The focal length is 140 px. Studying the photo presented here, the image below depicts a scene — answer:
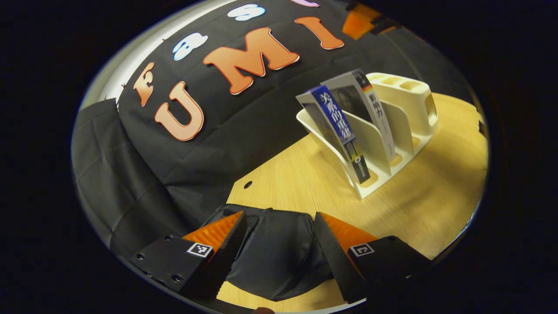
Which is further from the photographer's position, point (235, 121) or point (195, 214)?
point (195, 214)

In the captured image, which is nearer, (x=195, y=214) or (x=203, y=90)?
(x=203, y=90)

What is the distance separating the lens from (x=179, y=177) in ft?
2.745

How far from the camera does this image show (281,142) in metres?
0.730

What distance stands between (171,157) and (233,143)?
50.0cm

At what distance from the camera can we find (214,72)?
530 mm

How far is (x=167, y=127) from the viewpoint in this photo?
25.84 inches

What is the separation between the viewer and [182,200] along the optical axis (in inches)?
36.66

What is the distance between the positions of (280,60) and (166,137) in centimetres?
85.3

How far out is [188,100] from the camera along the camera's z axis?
1.942 ft

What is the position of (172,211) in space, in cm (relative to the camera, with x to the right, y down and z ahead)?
(-82.1, 45.7, 79.0)

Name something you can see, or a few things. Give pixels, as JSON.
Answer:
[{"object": "schoolbag", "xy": [279, 257]}]

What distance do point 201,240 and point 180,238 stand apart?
0.018 m

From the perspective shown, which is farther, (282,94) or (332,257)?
(282,94)

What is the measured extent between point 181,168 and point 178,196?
0.335 metres

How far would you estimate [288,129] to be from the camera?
2.293ft

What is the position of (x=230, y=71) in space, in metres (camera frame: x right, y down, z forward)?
(-0.231, -0.495, 0.534)

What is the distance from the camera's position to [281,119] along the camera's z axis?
2.203 ft
